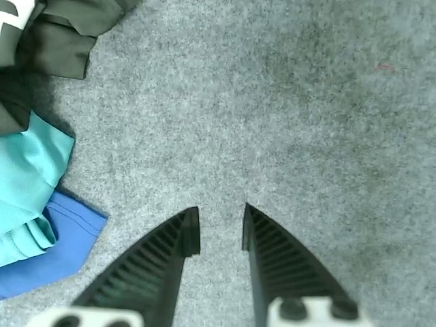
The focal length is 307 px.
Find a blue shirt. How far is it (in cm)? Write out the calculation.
Location: (54, 253)
Endpoints: (22, 293), (85, 205)
Size in the image = √((85 - 22)² + (293 - 205)²) = 108 px
Physical size ≈ 8.5 cm
Distance = focal length × physical size / size in the image = 307 × 8.5 / 108 = 24.2 cm
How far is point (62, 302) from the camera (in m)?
0.26
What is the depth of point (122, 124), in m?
0.22
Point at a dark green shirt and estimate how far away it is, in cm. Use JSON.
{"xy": [65, 33], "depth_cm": 19.9}
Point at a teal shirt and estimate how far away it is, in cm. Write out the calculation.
Location: (28, 177)
Endpoints: (37, 115), (37, 255)
Size in the image = 255 - 115 = 140 px
Physical size ≈ 10.5 cm
Distance = focal length × physical size / size in the image = 307 × 10.5 / 140 = 23.0 cm
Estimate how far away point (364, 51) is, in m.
0.21
